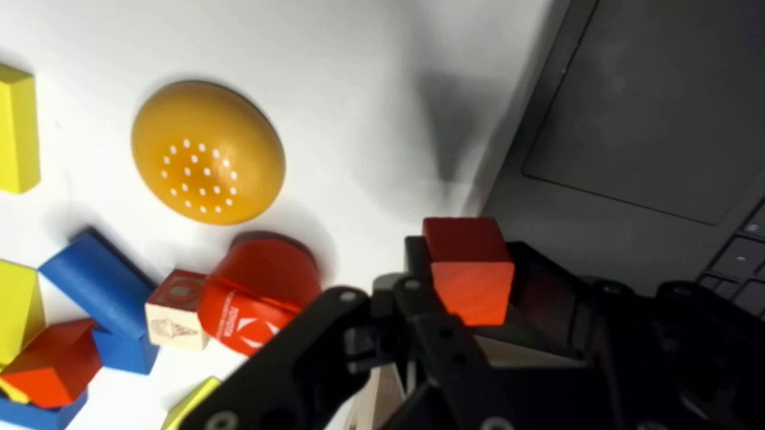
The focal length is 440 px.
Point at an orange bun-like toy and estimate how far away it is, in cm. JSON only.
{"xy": [207, 152], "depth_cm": 17.5}
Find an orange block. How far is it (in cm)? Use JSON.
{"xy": [473, 292], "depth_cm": 15.5}
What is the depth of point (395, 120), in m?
0.183
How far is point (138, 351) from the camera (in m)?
0.247
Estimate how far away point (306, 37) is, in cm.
16.9
